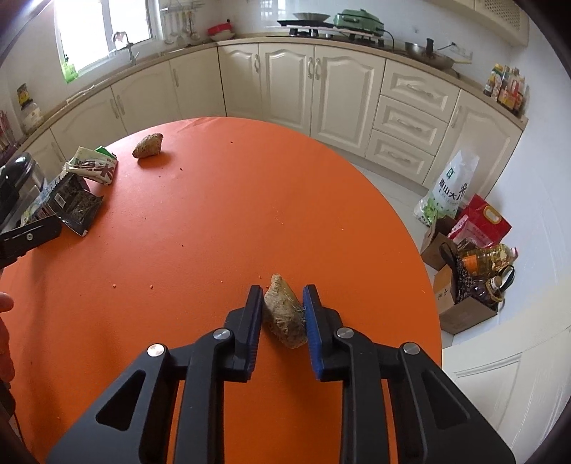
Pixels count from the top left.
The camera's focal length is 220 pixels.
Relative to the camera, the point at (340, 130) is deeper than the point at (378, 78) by 14.3 inches.
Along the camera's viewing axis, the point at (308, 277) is 5.0 inches out.
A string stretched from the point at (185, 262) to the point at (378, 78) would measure 45.4 inches.
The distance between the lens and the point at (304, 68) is 37.9 inches.
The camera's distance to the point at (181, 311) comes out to 4.5 inches.
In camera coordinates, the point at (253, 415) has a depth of 3.2 inches.
